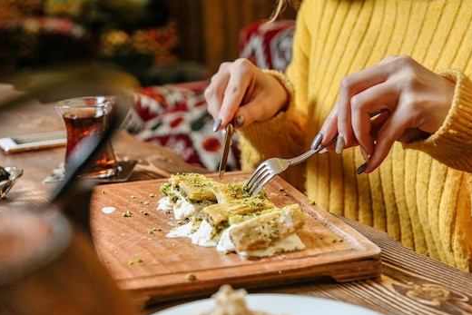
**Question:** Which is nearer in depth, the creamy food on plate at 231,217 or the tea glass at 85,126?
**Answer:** the creamy food on plate

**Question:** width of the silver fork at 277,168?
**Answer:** 0.8 inches

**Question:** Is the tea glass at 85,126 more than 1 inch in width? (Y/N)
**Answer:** Y

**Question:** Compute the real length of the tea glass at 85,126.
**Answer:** 4.3 inches

